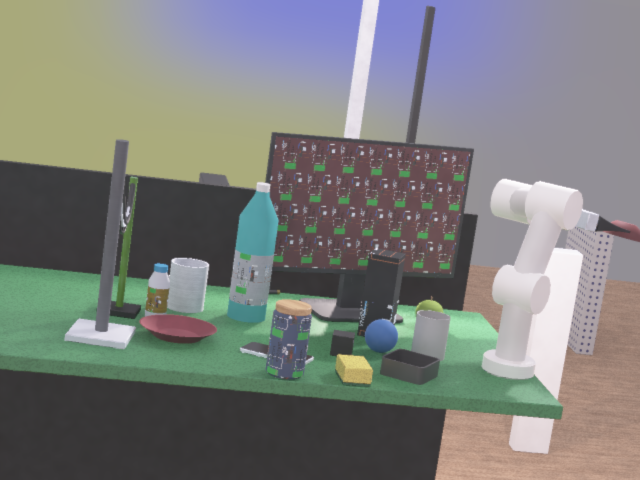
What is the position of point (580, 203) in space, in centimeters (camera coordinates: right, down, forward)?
(56.7, -7.9, 325.4)

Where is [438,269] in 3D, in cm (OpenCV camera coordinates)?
(28.9, 7.2, 364.9)

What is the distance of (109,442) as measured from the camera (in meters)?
3.933

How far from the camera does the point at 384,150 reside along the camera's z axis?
3.515 meters

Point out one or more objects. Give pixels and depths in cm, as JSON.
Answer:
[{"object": "ball", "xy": [381, 336], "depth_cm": 323.8}, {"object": "tray", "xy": [410, 366], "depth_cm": 308.1}]

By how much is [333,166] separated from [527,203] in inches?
19.08

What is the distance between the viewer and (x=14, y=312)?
319.1 centimetres

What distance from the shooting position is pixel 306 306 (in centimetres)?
298.9

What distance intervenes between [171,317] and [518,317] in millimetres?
749

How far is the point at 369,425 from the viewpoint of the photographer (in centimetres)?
402.0

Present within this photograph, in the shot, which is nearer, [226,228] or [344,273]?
[344,273]

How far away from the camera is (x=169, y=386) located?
3921 mm

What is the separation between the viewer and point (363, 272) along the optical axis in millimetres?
3572

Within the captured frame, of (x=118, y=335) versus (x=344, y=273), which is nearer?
(x=118, y=335)

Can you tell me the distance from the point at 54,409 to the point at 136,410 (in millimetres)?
212

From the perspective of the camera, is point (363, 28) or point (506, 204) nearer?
point (506, 204)

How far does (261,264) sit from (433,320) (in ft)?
1.343

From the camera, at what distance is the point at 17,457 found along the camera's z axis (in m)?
3.908
